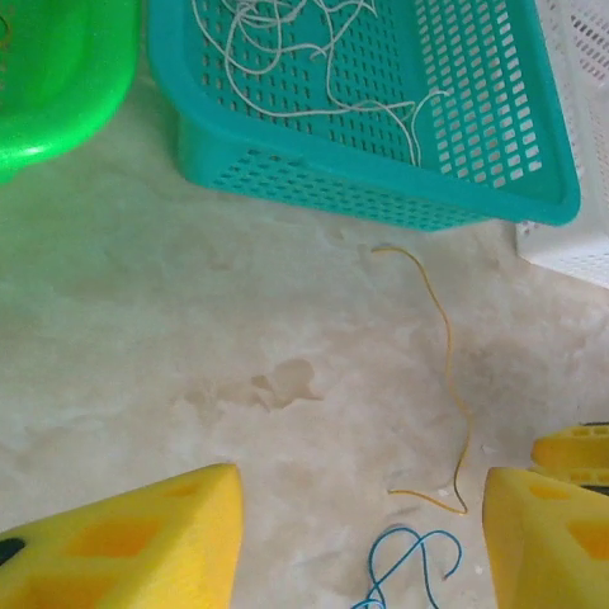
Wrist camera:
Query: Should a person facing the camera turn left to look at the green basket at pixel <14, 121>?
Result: no
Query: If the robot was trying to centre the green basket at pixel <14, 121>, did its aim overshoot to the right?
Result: yes
